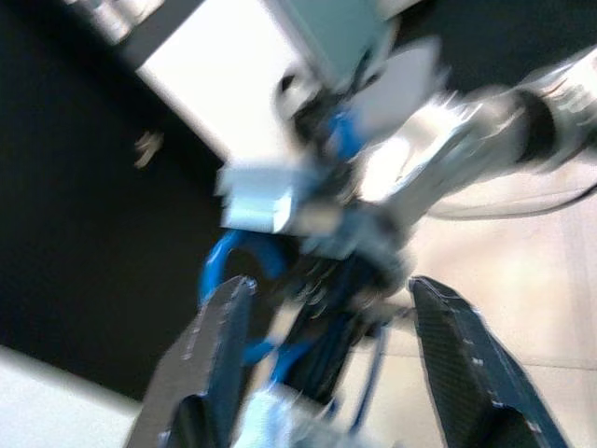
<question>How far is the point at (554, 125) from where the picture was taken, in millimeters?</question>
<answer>290</answer>
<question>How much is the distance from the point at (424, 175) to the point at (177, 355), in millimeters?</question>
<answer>227</answer>
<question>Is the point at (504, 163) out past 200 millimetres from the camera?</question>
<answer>yep</answer>
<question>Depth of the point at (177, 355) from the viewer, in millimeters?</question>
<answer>75</answer>
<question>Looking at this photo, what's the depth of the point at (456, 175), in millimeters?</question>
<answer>274</answer>
